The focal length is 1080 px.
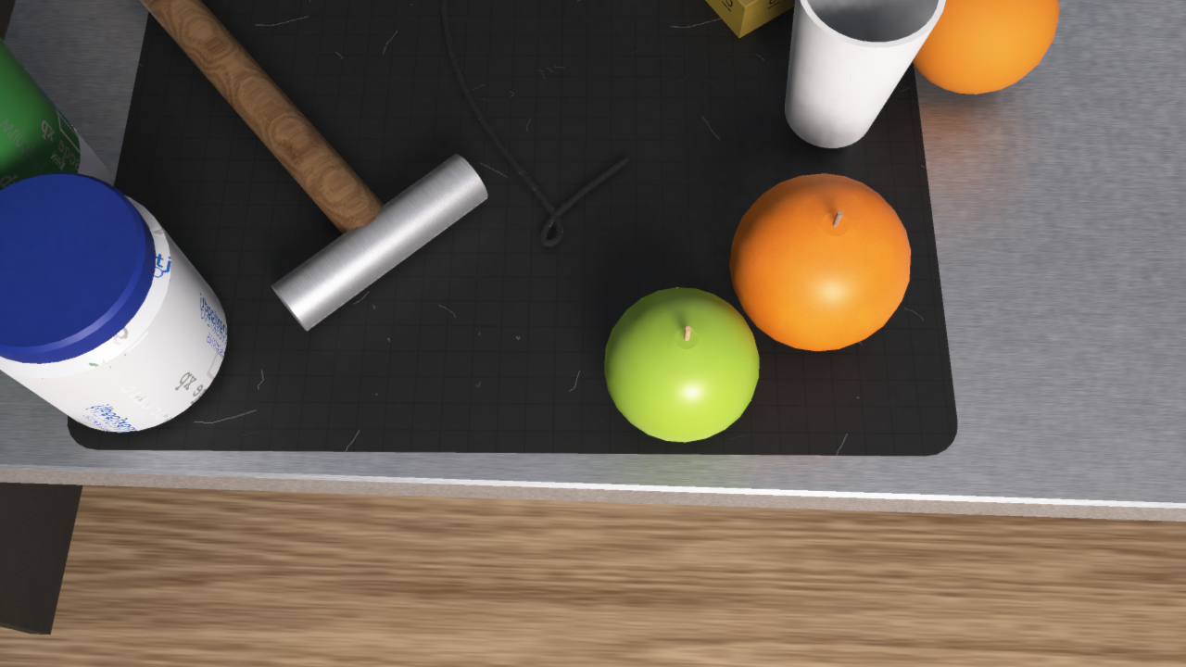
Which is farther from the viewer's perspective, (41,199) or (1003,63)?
(1003,63)

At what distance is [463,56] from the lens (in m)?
0.584

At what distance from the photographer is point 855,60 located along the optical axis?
1.573 feet

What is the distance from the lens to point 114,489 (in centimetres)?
115.3

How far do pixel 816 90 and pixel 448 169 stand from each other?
181 mm

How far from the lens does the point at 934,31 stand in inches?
20.79

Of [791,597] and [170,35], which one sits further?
[791,597]

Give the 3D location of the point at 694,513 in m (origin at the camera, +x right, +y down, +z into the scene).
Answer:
(0.107, 0.190, 1.140)

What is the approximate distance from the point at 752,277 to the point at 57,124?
1.060 ft

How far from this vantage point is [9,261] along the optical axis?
0.428 meters

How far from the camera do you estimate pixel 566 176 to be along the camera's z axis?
1.823 ft

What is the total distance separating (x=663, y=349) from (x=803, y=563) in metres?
0.731

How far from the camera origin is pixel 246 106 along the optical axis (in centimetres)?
54.6

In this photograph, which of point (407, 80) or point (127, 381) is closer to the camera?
point (127, 381)

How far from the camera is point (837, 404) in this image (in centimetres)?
50.9

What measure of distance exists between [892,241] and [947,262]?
0.085 metres

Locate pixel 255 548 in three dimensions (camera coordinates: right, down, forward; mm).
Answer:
(-352, 225, 1128)
